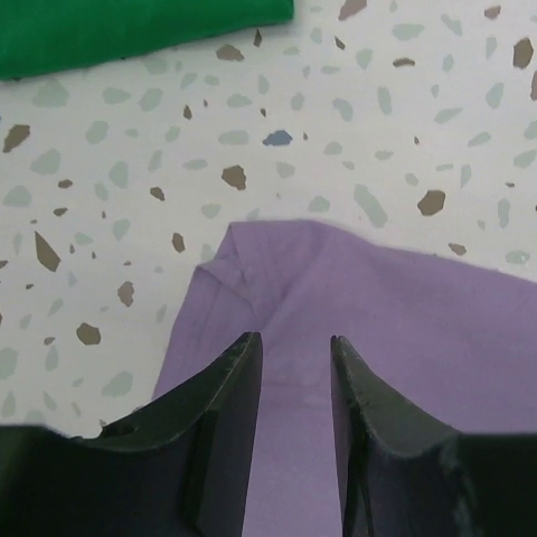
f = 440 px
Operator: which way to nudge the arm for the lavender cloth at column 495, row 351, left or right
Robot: right
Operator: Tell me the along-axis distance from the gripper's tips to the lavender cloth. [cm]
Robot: 5.8
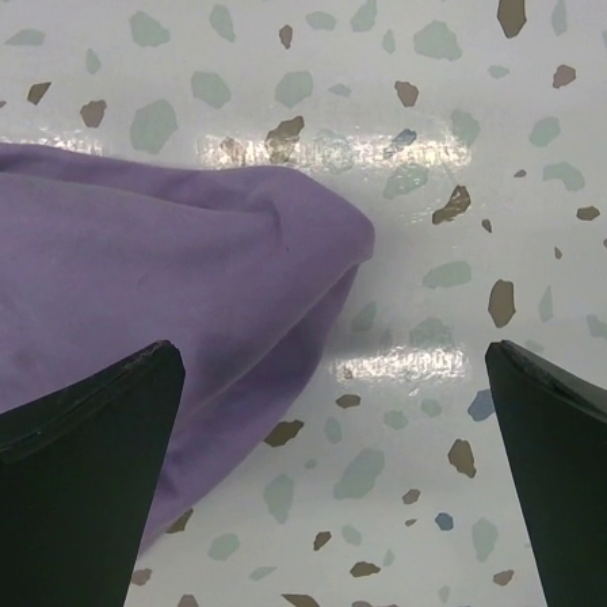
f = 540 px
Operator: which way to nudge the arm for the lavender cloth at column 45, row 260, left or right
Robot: left
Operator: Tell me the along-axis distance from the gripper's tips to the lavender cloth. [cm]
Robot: 3.2
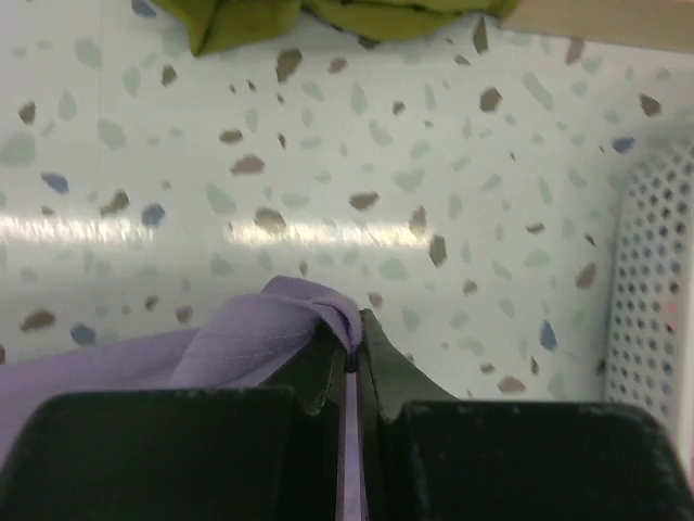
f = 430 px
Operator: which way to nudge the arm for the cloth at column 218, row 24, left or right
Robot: left
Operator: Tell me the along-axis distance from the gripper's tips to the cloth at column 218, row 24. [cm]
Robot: 19.2
